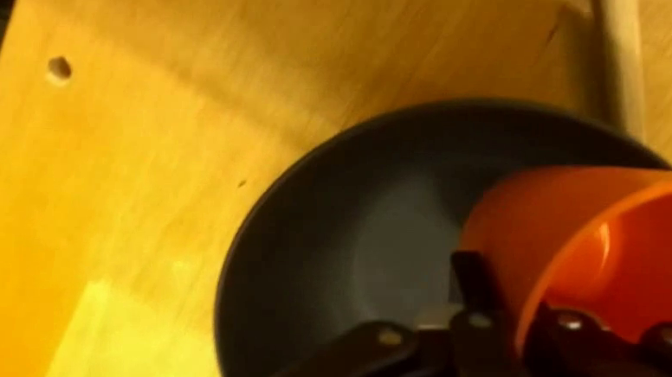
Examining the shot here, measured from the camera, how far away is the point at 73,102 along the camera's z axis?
268 mm

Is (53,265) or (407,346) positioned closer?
(407,346)

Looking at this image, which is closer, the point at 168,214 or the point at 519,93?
the point at 519,93

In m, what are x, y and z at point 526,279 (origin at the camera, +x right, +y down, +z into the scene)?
(0.040, 0.019, 0.129)

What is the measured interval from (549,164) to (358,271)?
97 millimetres

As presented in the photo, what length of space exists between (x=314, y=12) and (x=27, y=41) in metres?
0.12

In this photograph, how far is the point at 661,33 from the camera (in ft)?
0.72

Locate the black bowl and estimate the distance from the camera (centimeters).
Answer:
[381, 253], 26.7 centimeters

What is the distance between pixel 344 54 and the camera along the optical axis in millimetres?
242

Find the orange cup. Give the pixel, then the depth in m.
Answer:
(656, 265), 0.192 m

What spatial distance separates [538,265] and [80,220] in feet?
0.73

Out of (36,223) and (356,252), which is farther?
(36,223)

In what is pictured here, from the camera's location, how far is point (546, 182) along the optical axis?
0.17m

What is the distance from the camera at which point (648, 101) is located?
9.04 inches

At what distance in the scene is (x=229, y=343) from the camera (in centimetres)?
22.0

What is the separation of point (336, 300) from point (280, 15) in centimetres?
11.6

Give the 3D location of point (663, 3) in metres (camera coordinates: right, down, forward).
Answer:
(0.113, -0.064, 0.217)

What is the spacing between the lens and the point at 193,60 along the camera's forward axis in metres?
0.25

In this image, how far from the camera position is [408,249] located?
26.5 cm
